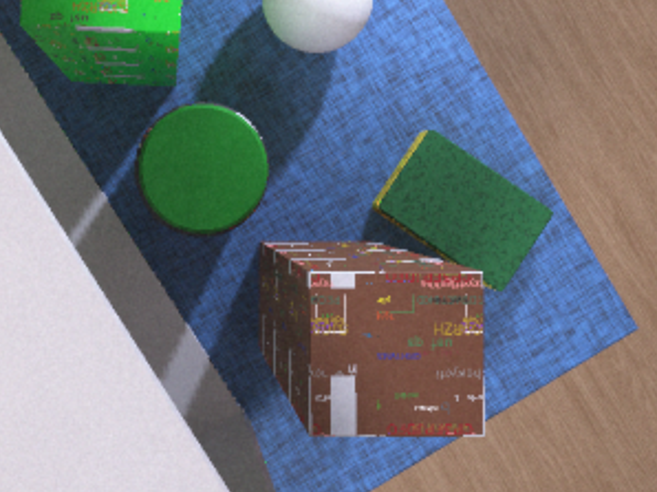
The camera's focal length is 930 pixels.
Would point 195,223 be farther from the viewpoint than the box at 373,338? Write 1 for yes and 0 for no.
1
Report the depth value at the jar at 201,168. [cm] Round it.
48 centimetres
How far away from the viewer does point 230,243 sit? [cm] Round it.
59 centimetres
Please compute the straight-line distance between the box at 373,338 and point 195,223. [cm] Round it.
13 centimetres
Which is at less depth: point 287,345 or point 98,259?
point 287,345
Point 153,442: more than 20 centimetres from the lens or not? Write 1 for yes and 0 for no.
1
